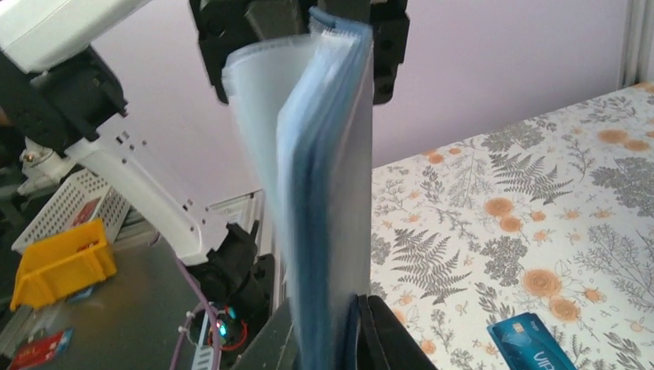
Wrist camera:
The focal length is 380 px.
hey which is further back, pixel (x=177, y=324) or pixel (x=601, y=320)
A. pixel (x=177, y=324)
B. pixel (x=601, y=320)
A. pixel (x=177, y=324)
hey which is further back, pixel (x=38, y=335) or pixel (x=179, y=360)
A. pixel (x=38, y=335)
B. pixel (x=179, y=360)
A. pixel (x=38, y=335)
How far away does pixel (x=58, y=347) sit from the point where this was shot?
A. 66.0 cm
B. 32.2 cm
A. 66.0 cm
Would you say pixel (x=80, y=362) lies more than 40 cm from where the camera is?
A. No
B. Yes
B. Yes
Taking depth into account, what's the distance between pixel (x=38, y=335) and pixel (x=58, y=347)?
A. 7.8 cm
B. 2.1 cm
C. 4.0 cm
A. 7.8 cm
